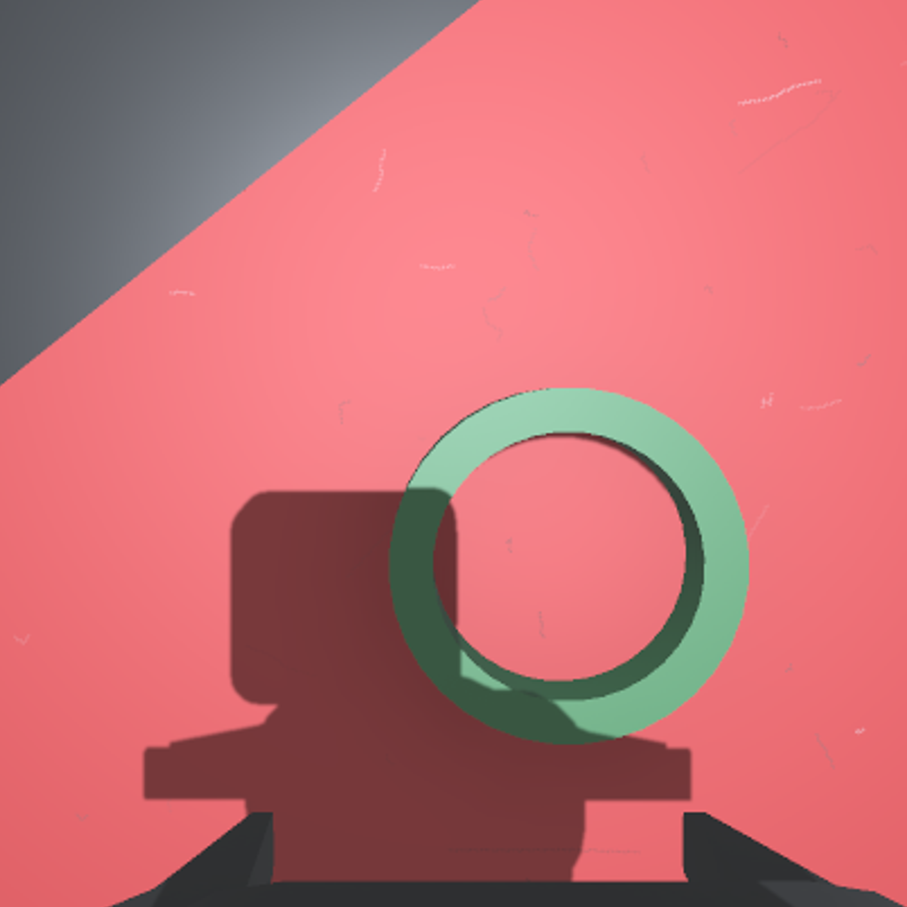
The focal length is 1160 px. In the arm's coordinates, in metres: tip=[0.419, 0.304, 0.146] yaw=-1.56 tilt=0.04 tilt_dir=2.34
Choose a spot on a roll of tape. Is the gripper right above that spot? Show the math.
Roll of tape: pixel (646, 671)
Where the gripper would land: (447, 572)
Gap right in the image ≈ 0.056 m
Gap up in the image ≈ -0.025 m
Image right, in the arm's axes = (cos(yaw), sin(yaw)) = (cos(-1.56), sin(-1.56)) = (0.011, -1.000)
Image up, in the arm's axes = (-sin(yaw), cos(yaw)) = (1.000, 0.011)
Move = gap right × image right + gap up × image up = 0.056 × (0.011, -1.000) + (-0.025) × (1.000, 0.011) = (-0.024, -0.056) m
New position = tip + move = (0.419, 0.304) + (-0.024, -0.056) = (0.395, 0.248) m
Distance to move = √((-0.024)² + (-0.056)²) = 0.061 m
Lined up (within 0.02 m)? 0.061 ≥ 0.02, so no
